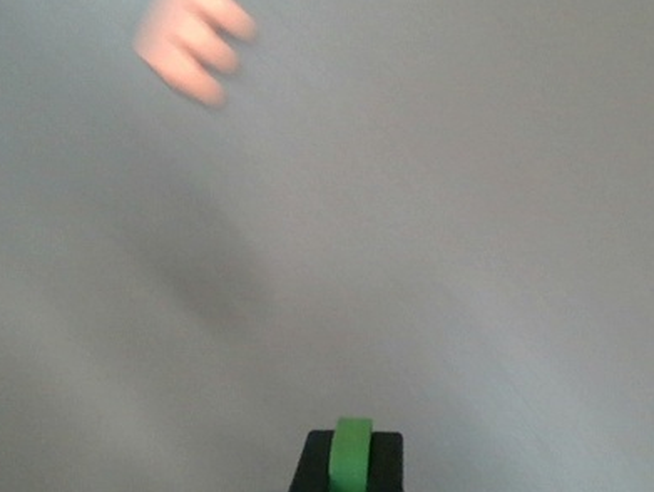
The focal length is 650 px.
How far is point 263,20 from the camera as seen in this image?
216 mm

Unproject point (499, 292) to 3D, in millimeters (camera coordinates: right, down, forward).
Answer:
(64, 17, 237)

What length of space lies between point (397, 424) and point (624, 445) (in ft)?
0.316

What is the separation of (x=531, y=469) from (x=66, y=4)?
23.3 cm

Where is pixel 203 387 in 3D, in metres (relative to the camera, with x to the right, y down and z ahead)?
(-0.042, 0.049, 0.231)

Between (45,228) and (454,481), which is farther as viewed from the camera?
(454,481)

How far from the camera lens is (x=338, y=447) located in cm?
14.3

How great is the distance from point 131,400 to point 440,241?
121mm

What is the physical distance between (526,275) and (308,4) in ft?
0.405

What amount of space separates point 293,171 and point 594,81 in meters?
0.115

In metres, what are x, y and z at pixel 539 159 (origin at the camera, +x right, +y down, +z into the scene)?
(0.078, -0.032, 0.232)

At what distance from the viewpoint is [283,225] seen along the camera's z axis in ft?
0.740

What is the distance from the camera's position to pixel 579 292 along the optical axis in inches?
9.46

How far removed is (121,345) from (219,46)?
10.5 cm

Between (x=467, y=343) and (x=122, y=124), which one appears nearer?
(x=122, y=124)

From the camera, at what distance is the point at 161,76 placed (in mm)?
215

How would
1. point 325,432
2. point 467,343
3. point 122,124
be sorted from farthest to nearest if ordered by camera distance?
1. point 467,343
2. point 122,124
3. point 325,432

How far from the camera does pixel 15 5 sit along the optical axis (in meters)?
0.209

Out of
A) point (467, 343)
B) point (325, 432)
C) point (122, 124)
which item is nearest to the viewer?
point (325, 432)

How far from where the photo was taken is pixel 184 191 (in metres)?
0.221

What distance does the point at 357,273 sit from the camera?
231 millimetres

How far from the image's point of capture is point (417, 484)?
24.4 cm

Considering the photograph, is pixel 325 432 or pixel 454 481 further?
pixel 454 481
